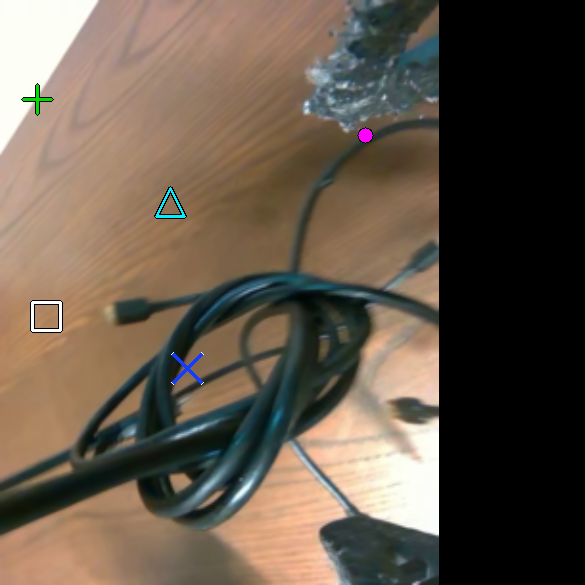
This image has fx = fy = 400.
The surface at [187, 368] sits 17.1 inches from the camera.
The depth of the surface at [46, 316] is 23.3 inches.
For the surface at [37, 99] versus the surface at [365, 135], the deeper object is the surface at [37, 99].
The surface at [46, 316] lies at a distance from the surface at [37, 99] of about 12.8 inches.
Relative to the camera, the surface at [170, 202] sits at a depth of 18.0 inches.
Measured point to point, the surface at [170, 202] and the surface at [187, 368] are 7.4 inches apart.
